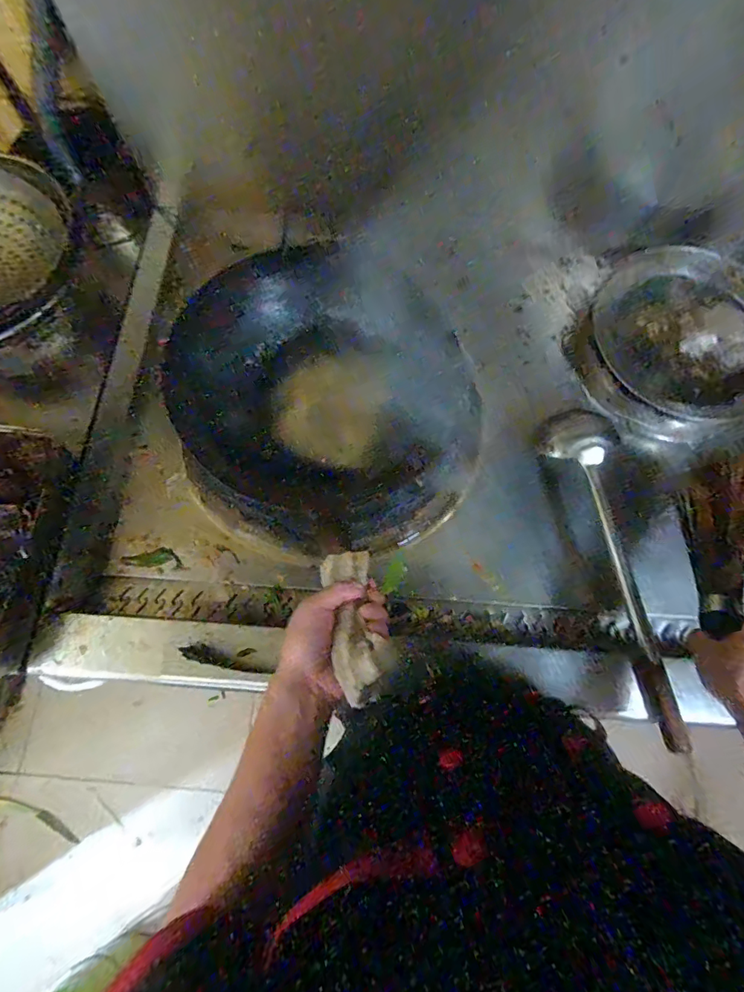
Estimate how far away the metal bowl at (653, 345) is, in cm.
75.9
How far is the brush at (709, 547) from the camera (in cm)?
58.5
